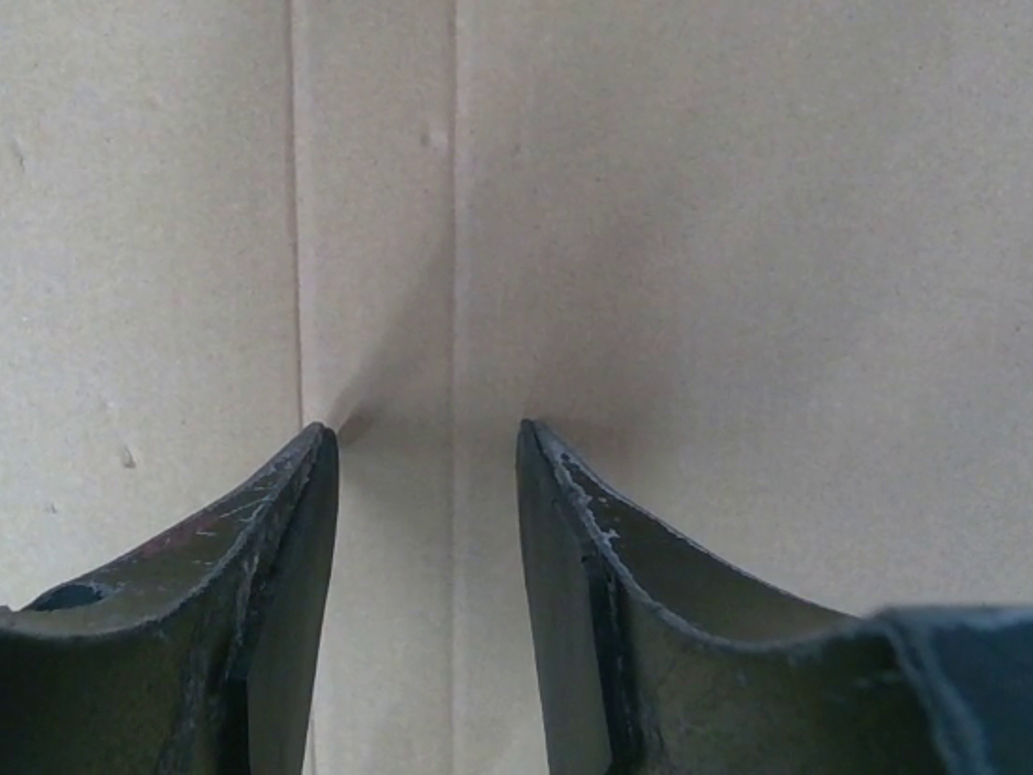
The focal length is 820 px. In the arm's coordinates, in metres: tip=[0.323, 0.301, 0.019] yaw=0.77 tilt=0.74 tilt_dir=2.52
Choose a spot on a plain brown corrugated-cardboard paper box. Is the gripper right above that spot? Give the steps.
Plain brown corrugated-cardboard paper box: at (729, 168)
Spot straight below the gripper: (431, 435)
Gap right in the picture ≈ 0.051 m
Gap up in the picture ≈ 0.050 m
Picture right, in the arm's axes = (cos(yaw), sin(yaw)) = (cos(0.77), sin(0.77)) = (0.718, 0.696)
Picture up, in the arm's axes = (-sin(yaw), cos(yaw)) = (-0.696, 0.718)
Move = gap right · picture right + gap up · picture up = 0.051 · (0.718, 0.696) + 0.050 · (-0.696, 0.718) = (0.002, 0.071) m
Goal = tip + move = (0.323, 0.301) + (0.002, 0.071) = (0.325, 0.372) m
Length of the move = √(0.002² + 0.071²) = 0.071 m
Lined up (within 0.02 m)? 0.071 ≥ 0.02, so no
